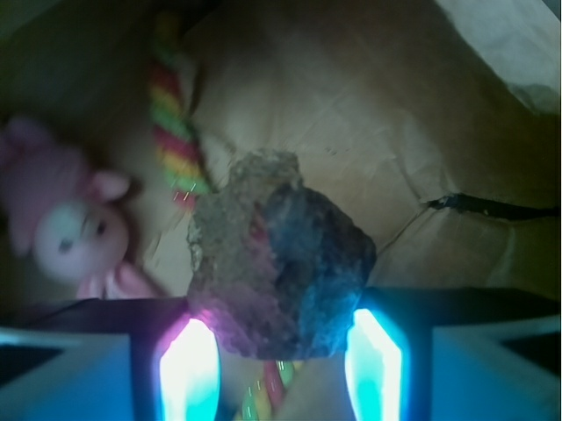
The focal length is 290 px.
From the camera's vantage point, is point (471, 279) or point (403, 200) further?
point (403, 200)

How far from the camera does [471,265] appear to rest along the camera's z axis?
11.9 centimetres

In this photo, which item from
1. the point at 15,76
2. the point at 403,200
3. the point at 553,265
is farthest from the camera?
the point at 403,200

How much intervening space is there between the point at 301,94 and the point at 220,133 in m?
0.048

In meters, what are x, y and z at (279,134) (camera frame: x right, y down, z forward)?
(0.007, -0.043, 0.155)

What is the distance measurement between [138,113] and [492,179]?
16.8 centimetres

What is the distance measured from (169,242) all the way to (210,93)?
8.2 cm

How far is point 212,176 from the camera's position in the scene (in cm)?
15.6

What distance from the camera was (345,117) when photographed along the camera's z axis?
154 mm

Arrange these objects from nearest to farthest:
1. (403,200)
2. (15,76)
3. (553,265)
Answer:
1. (553,265)
2. (15,76)
3. (403,200)

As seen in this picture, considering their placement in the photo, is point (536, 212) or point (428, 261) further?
point (428, 261)

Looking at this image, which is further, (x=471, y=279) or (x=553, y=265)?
(x=471, y=279)

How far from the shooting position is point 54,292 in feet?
0.496

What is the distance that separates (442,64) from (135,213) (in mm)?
157

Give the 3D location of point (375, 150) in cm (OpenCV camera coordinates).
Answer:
(5.9, -3.4, 15.5)

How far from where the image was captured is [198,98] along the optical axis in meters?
0.145

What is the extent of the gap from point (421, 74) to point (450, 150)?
0.121 ft

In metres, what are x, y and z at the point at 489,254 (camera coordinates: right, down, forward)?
(0.090, 0.016, 0.111)

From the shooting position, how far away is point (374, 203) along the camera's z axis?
0.513ft

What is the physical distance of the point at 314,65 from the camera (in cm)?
14.7

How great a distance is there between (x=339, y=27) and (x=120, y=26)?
10.3 cm

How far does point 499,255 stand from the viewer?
0.350 ft

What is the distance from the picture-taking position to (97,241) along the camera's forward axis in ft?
0.426
